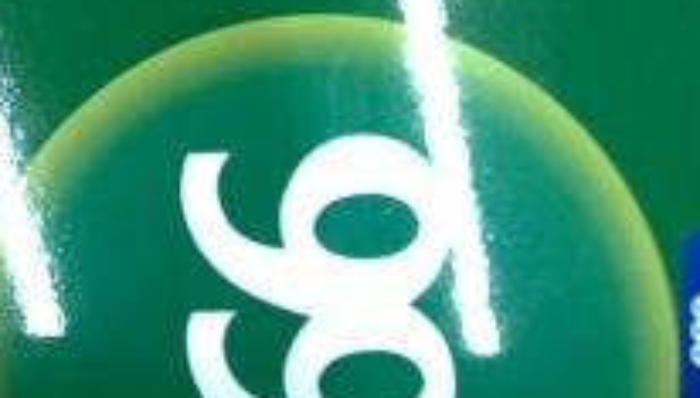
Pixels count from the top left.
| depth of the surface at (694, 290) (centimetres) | 7.2 |
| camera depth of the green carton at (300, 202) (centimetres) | 6.3 |
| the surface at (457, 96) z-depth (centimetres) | 6.5 |
